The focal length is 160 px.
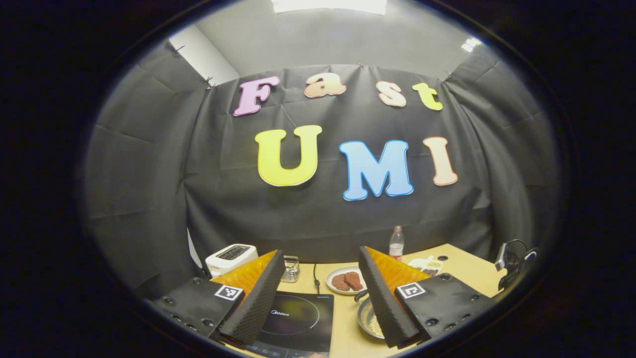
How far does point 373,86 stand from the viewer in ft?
2.662

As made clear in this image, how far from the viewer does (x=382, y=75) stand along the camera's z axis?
82.1 centimetres

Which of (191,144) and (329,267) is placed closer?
(329,267)

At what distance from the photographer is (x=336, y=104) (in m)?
0.806

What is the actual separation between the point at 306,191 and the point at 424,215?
634 millimetres

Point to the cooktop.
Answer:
[297, 318]

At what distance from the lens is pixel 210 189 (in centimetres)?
75.3

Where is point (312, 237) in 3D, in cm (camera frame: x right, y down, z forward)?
(-2.5, 31.1, 73.7)

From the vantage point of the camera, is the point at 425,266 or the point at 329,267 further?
the point at 329,267

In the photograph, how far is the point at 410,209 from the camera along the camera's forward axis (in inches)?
27.40

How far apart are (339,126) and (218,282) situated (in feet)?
2.785

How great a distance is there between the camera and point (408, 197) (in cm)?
70.7

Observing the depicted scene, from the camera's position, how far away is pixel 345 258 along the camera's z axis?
718 mm

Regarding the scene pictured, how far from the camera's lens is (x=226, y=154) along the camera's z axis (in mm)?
785

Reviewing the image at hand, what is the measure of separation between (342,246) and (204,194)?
827mm

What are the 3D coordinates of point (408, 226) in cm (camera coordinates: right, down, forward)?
(46.2, 25.9, 68.4)

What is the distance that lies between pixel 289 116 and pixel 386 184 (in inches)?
26.09
